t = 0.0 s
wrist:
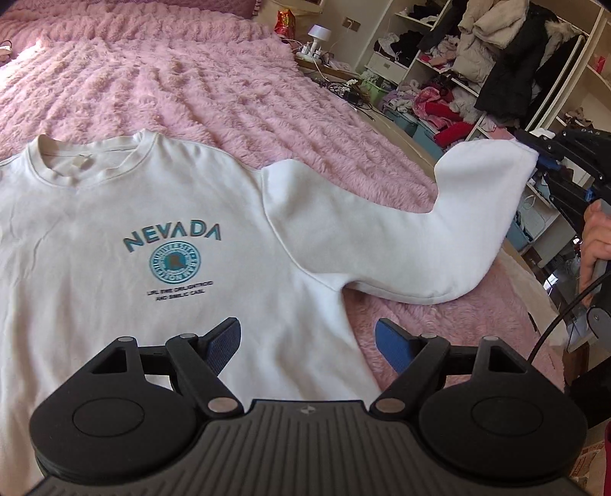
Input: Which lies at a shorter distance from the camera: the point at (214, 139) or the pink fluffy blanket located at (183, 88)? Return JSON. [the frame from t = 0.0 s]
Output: {"result": "point at (214, 139)"}
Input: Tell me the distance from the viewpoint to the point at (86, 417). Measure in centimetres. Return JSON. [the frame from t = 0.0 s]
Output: {"result_cm": 4.3}
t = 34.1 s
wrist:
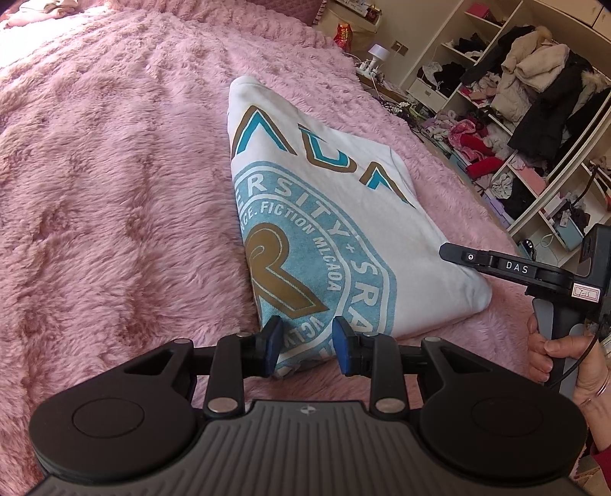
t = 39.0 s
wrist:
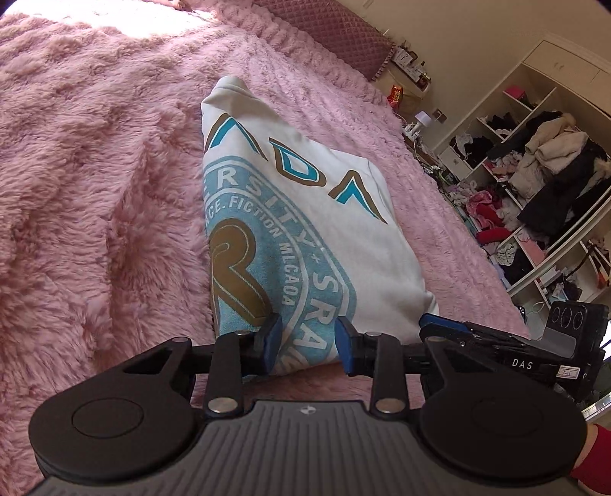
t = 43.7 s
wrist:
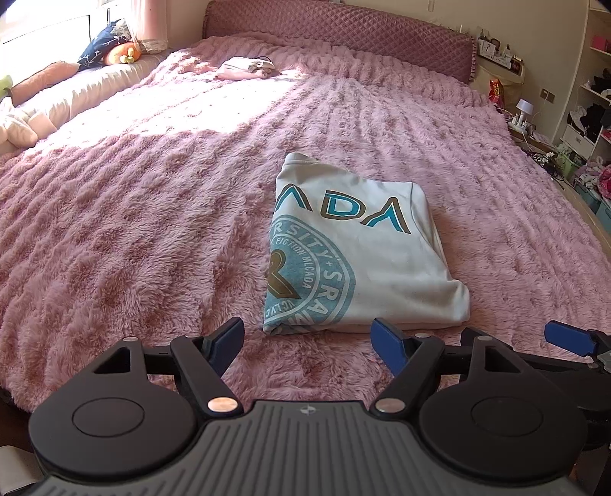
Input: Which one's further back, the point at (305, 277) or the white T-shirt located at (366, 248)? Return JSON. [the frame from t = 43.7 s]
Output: {"result": "white T-shirt located at (366, 248)"}
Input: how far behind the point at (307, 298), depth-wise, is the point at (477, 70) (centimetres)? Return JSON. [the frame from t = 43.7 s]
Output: {"result_cm": 118.2}
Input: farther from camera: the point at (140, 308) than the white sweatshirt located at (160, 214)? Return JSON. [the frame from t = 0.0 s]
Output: {"result": false}
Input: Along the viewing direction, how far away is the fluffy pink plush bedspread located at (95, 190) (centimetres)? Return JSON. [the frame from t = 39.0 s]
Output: {"result_cm": 13.9}
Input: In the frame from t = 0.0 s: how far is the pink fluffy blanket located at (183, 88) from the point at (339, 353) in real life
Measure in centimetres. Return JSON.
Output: {"result_cm": 56.7}
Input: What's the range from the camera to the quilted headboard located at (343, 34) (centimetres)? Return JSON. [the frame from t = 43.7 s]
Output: {"result_cm": 151.7}
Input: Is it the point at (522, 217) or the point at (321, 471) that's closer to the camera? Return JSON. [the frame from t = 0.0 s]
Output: {"result": "point at (321, 471)"}
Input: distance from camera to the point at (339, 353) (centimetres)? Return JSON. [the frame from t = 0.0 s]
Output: {"result_cm": 21.7}
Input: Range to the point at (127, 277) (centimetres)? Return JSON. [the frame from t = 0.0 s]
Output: {"result_cm": 19.1}
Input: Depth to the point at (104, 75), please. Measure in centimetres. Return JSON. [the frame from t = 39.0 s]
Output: {"result_cm": 20.8}
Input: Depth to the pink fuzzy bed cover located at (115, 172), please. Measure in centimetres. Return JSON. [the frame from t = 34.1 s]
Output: {"result_cm": 18.0}
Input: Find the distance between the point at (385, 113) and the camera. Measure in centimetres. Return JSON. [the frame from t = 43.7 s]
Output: {"result_cm": 87.7}
